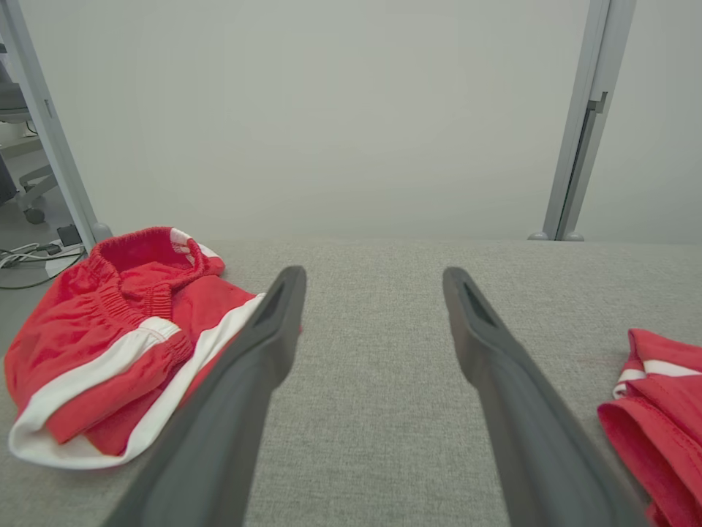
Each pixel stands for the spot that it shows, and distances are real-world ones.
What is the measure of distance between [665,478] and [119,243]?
409mm

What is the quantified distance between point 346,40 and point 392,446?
23.69 inches

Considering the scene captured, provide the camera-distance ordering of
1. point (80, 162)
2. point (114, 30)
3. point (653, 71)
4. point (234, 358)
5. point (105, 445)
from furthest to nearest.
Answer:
point (80, 162), point (114, 30), point (653, 71), point (105, 445), point (234, 358)

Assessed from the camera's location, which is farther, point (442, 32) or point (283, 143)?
point (283, 143)

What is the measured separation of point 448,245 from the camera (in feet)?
1.318

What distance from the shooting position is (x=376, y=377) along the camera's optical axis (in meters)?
0.240

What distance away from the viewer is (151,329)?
0.769 feet

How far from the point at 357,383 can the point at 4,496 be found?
202 millimetres

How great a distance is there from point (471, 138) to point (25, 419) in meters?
0.647

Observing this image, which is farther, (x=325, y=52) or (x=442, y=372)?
(x=325, y=52)

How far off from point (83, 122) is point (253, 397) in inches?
34.98

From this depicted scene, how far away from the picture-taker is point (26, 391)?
0.198 meters

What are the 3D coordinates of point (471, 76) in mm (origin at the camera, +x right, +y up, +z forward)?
(200, 311, 568)

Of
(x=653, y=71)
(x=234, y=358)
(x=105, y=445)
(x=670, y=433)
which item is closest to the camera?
(x=234, y=358)

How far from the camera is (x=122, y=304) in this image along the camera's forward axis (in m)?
0.266

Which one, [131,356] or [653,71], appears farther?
[653,71]

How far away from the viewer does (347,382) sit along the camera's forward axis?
23.9 cm

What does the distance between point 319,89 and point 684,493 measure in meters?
0.662

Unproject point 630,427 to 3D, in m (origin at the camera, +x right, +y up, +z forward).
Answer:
(0.147, -0.086, 0.173)

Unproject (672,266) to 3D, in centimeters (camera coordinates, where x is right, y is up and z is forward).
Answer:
(32.9, -0.4, 33.0)

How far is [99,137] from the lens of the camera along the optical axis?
0.744 meters

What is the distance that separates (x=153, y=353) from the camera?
221 millimetres

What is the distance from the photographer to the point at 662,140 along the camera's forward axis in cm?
55.8
